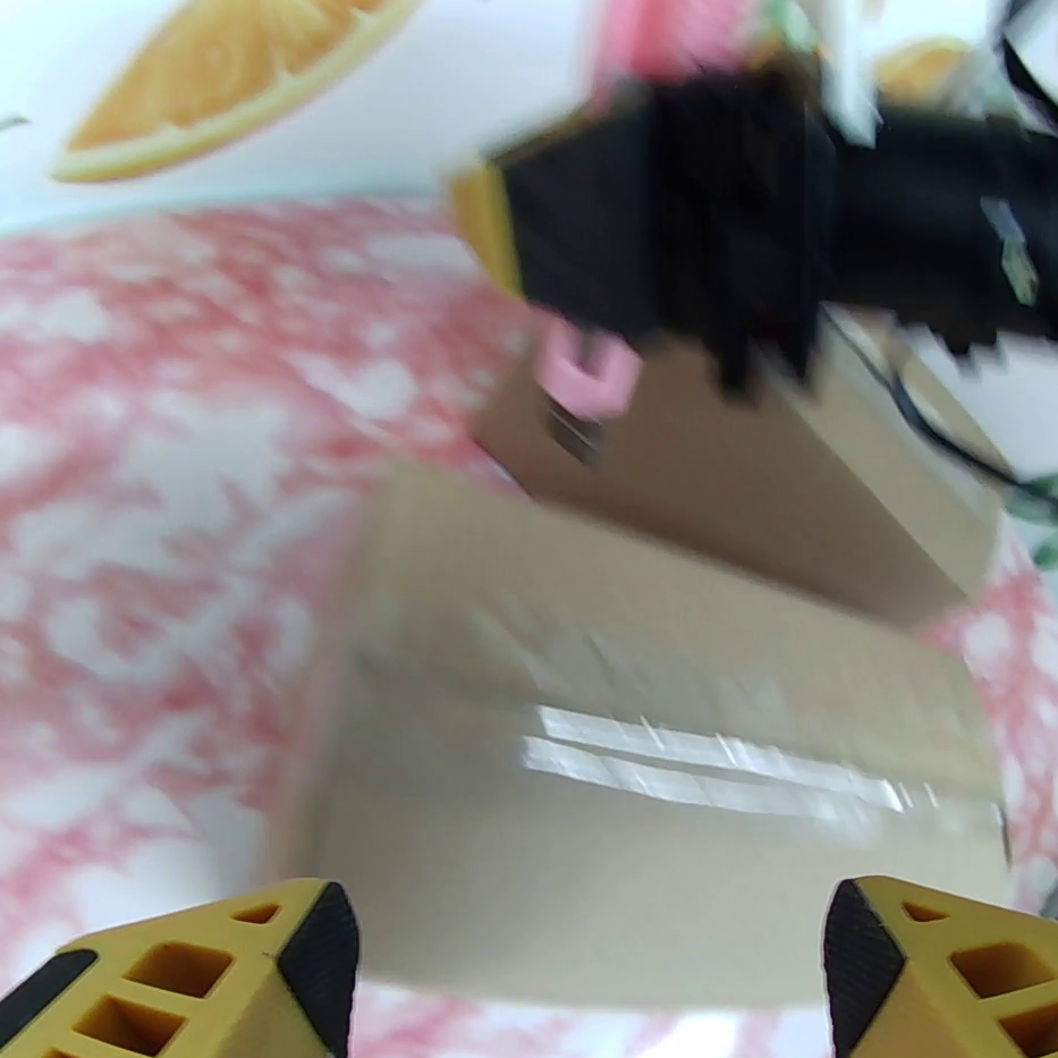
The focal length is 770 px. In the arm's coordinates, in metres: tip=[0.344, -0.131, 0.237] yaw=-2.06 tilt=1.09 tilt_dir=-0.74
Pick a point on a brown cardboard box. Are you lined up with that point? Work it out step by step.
Brown cardboard box: at (600, 767)
Where the gripper would land, going straight down: (398, 922)
Offset right in the picture ≈ 0.049 m
Offset up in the picture ≈ 0.042 m
Picture right, in the arm's axes = (cos(yaw), sin(yaw)) = (cos(-2.06), sin(-2.06)) = (-0.470, -0.883)
Picture up, in the arm's axes = (-sin(yaw), cos(yaw)) = (0.883, -0.470)
Move = offset right × picture right + offset up × picture up = 0.049 × (-0.470, -0.883) + 0.042 × (0.883, -0.470) = (0.014, -0.063) m
Goal = tip + move = (0.344, -0.131) + (0.014, -0.063) = (0.358, -0.194) m
Length of the move = √(0.014² + (-0.063)²) = 0.065 m
Lined up (within 0.02 m)? 0.065 ≥ 0.02, so no
